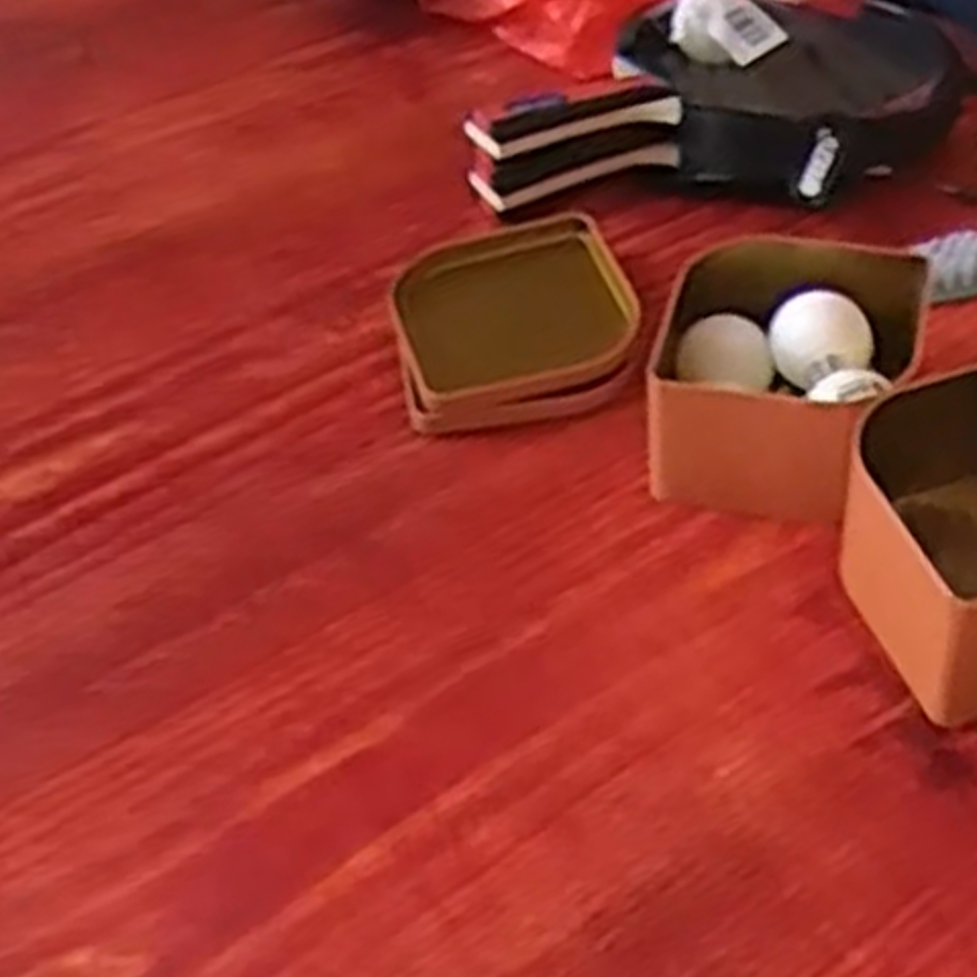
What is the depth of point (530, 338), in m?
0.656
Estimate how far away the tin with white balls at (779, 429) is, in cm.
60.2
